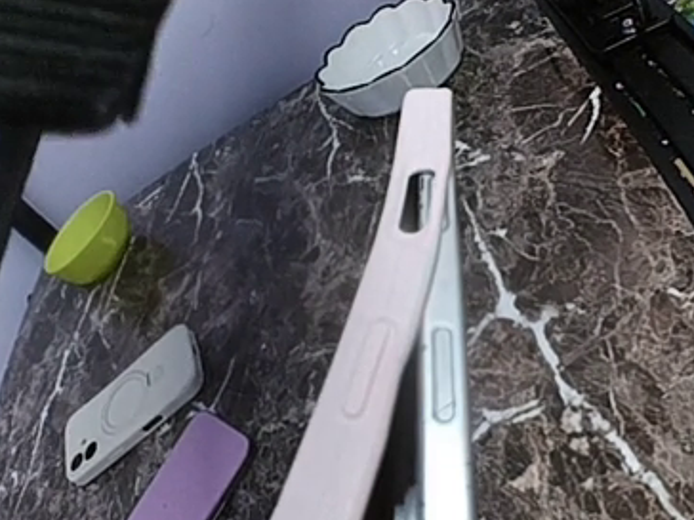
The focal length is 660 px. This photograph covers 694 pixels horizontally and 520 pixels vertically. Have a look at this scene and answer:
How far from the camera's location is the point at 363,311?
103mm

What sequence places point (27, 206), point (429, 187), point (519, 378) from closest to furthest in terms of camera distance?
point (429, 187) → point (519, 378) → point (27, 206)

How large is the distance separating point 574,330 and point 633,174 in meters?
0.110

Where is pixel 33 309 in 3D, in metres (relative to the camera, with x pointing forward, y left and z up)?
(0.779, 0.405, -0.060)

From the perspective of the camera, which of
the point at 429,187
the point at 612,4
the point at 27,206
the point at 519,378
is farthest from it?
the point at 27,206

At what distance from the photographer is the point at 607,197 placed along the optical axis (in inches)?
14.13

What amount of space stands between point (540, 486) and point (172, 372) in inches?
11.84

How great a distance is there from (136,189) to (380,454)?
2.866 feet

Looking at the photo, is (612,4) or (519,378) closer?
(519,378)

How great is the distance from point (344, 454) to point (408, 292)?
3.0 centimetres

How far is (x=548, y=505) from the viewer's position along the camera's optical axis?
0.267 meters

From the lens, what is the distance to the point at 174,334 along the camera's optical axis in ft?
1.672

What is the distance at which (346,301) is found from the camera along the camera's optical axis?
43.3 cm

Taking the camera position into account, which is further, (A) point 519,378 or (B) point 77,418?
(B) point 77,418

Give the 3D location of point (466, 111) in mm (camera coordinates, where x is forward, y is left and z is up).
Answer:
(496, -91, 116)

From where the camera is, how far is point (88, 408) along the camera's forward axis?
518 mm

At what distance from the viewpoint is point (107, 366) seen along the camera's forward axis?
567 millimetres

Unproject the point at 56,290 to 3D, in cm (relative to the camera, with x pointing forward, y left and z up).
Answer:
(76.4, 36.3, -3.5)

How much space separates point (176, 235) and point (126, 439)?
0.244 meters

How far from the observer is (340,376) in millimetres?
94

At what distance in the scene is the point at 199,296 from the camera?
1.792 ft

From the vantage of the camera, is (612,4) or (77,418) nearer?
(612,4)
